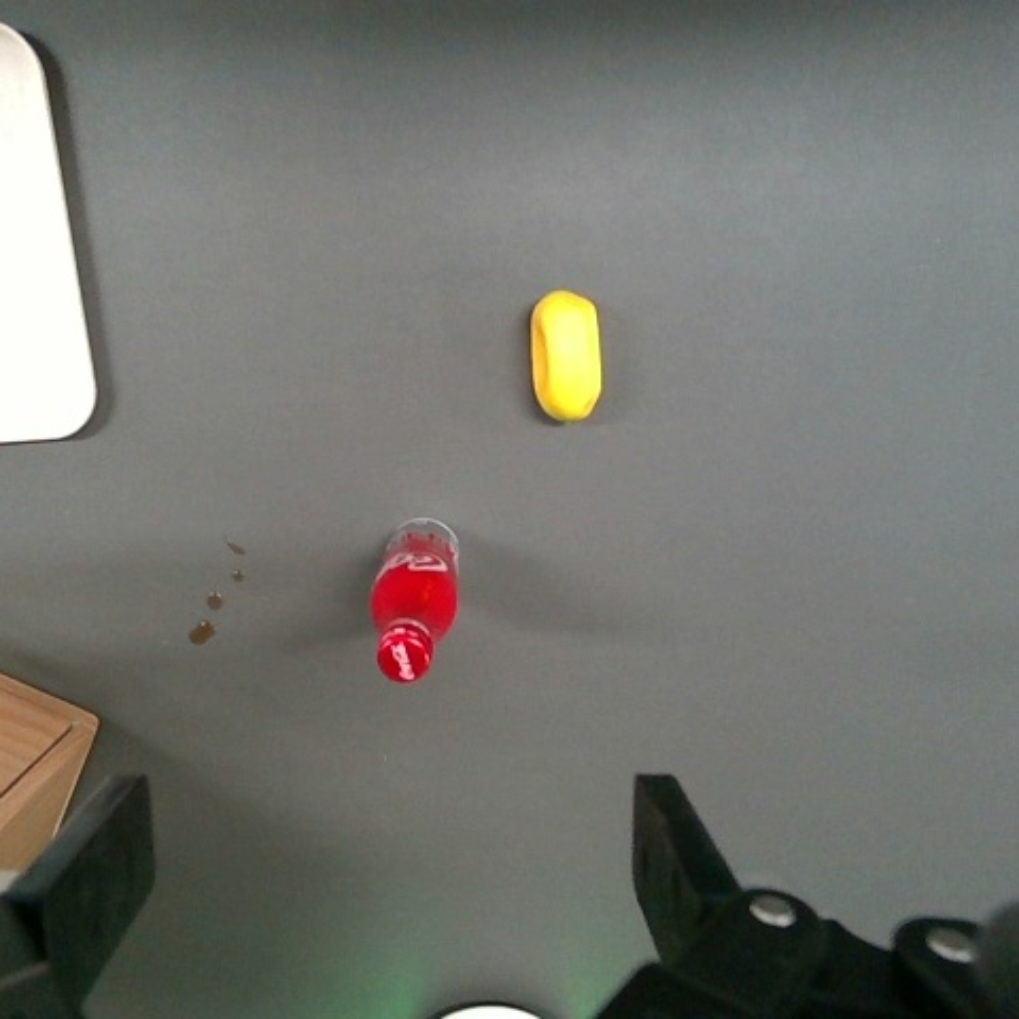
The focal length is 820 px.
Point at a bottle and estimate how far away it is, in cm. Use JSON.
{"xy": [412, 603], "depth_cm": 44.8}
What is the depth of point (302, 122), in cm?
52.6
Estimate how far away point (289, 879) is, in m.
0.66
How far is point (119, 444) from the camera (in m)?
0.58
